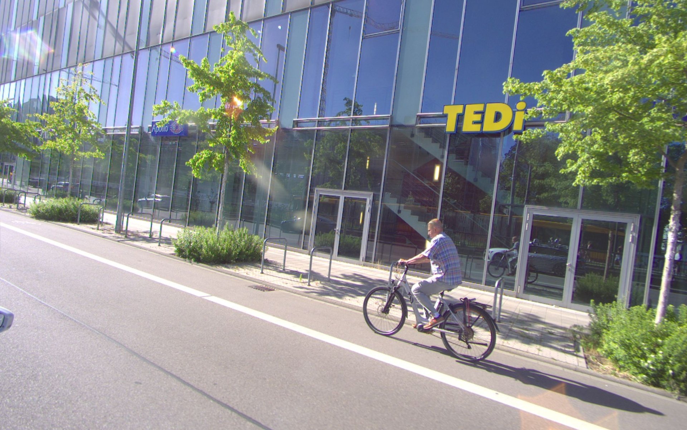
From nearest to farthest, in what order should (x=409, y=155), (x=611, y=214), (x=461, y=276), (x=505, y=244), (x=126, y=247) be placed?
1. (x=461, y=276)
2. (x=611, y=214)
3. (x=505, y=244)
4. (x=126, y=247)
5. (x=409, y=155)

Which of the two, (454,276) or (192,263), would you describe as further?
(192,263)

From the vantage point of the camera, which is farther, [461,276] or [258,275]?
[258,275]

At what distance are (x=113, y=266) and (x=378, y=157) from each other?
12.2 meters

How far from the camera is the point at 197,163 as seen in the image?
11033mm

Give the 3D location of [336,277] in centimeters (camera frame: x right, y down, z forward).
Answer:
(-24, 138, 962)

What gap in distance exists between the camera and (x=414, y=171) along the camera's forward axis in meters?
14.1

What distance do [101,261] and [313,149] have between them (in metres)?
7.64

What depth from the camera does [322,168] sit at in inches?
627

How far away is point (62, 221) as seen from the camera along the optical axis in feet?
48.6

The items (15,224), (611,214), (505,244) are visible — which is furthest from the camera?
(15,224)

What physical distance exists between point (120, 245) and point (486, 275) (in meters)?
10.8

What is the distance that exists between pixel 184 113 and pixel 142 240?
15.4 feet

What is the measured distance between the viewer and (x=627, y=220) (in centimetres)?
836

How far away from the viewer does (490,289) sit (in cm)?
980

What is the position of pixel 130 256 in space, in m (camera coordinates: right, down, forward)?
(-5.58, 0.79, 9.17)

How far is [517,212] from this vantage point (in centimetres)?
957

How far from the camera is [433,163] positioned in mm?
13682

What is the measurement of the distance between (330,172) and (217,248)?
25.4 feet

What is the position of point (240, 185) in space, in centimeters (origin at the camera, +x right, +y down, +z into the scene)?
(-446, -160, 1505)

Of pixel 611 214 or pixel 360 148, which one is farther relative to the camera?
pixel 360 148

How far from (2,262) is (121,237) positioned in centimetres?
595

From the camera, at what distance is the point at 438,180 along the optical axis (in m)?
13.6
